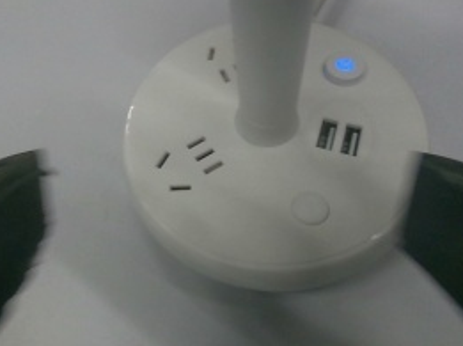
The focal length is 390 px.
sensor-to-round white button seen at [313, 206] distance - 5.1 inches
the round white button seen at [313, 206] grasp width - 0.5 inches
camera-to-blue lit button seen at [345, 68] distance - 6.1 inches
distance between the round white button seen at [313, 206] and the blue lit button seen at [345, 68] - 2.4 inches
